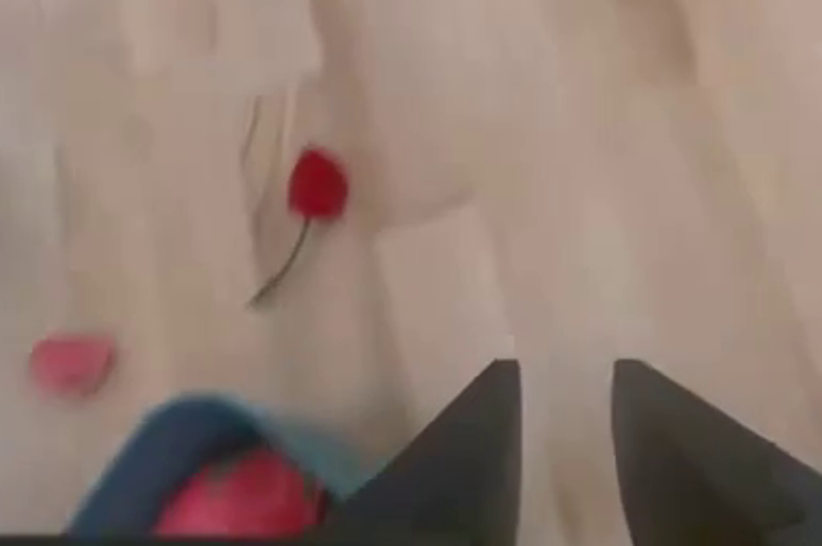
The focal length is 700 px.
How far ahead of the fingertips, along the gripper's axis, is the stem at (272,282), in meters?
about 0.161 m
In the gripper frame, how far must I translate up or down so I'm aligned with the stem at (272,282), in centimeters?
5.0 cm down
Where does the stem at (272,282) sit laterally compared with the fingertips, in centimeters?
10.5 cm left
